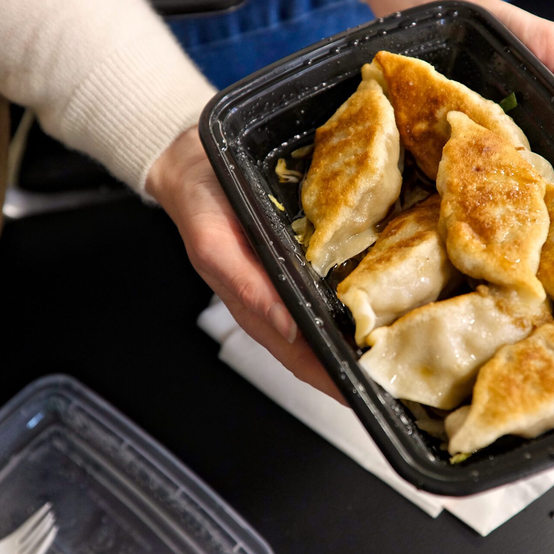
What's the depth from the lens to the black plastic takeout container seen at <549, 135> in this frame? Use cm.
32.9 centimetres
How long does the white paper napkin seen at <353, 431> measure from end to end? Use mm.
180 millimetres
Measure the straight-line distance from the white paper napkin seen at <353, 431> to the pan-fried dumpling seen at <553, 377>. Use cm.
14.0 centimetres
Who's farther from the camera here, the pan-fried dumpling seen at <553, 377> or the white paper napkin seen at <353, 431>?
The white paper napkin
